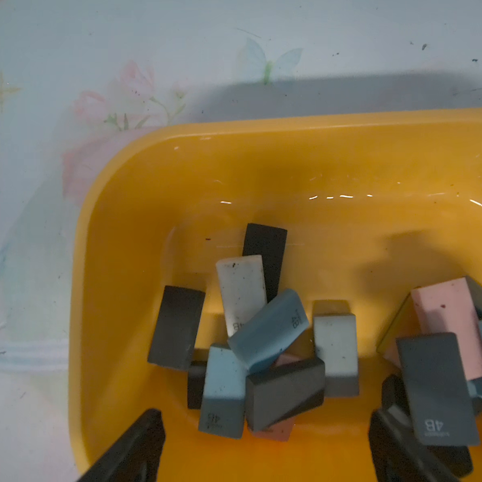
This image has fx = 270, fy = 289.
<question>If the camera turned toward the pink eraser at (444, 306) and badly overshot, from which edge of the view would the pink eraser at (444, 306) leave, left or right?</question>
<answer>left</answer>
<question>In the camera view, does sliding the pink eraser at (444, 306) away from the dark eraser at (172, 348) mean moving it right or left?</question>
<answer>right</answer>
